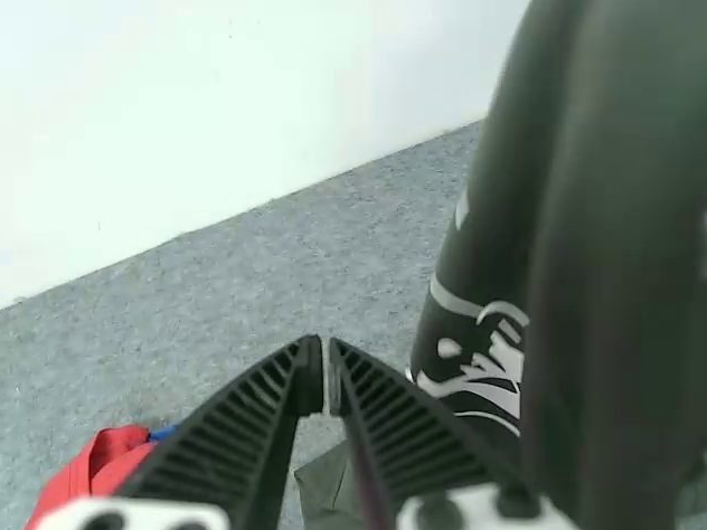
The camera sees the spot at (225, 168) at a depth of 48cm.
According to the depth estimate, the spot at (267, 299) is 40cm from the camera.
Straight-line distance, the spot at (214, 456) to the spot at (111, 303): 37cm.
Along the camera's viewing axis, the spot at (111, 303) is 42cm out.
